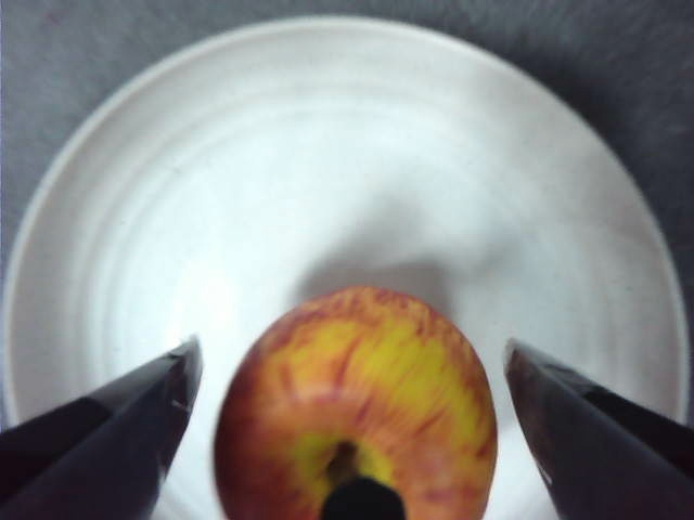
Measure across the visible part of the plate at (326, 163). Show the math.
Physical size ≈ 19.4 cm
Opposite edges: (10, 268), (672, 268)
Apparent size = 672 - 10 = 662 px
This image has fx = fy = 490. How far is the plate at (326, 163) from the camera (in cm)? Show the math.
Distance = focal length × physical size / apparent size = 490 × 19.4 / 662 = 14.4 cm
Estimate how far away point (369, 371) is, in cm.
9.6
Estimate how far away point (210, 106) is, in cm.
14.4
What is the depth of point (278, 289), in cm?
16.7
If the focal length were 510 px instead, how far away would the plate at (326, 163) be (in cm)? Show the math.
Distance = focal length × physical size / apparent size = 510 × 19.4 / 662 = 14.9 cm
